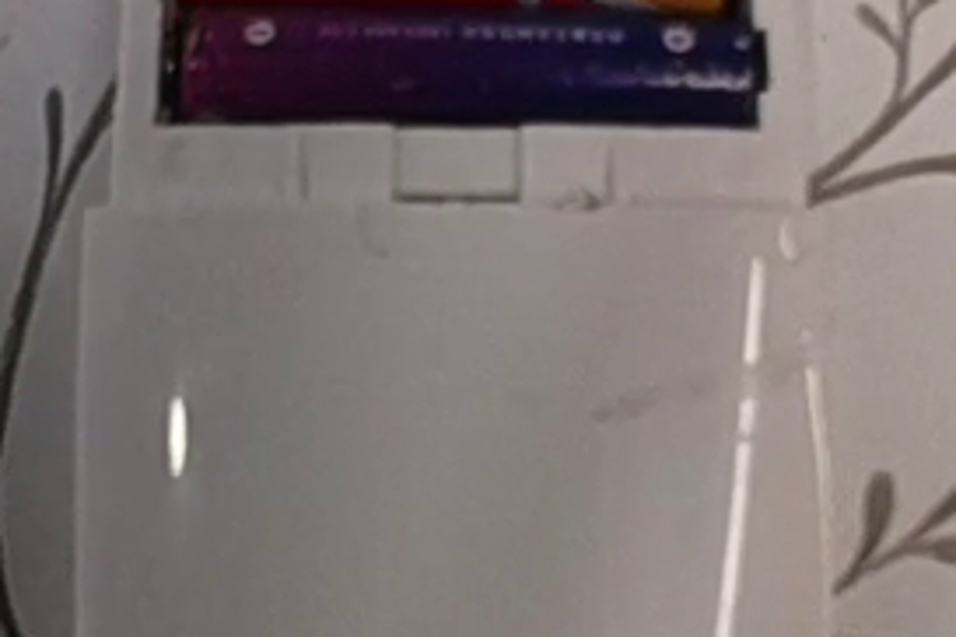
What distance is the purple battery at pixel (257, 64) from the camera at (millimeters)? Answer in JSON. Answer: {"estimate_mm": 86}
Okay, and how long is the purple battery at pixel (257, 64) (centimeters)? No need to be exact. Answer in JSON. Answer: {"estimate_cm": 4}
